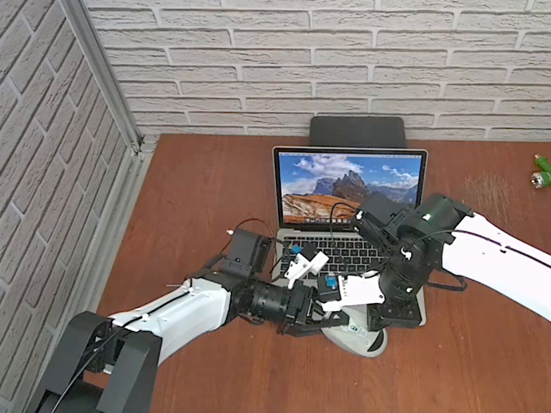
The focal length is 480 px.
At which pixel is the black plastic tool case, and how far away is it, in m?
(324, 131), 1.188 m
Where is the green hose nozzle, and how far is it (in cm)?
(547, 176), 112.8 cm
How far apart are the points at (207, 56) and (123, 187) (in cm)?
39.4
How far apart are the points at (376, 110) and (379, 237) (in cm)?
62.8
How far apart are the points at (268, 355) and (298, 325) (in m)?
0.19
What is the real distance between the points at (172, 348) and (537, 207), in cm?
87.5
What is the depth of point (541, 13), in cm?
100.0
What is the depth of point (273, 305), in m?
0.75
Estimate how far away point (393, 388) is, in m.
0.85
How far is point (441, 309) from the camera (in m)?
0.94
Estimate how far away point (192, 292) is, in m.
0.61
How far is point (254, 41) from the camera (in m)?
1.05
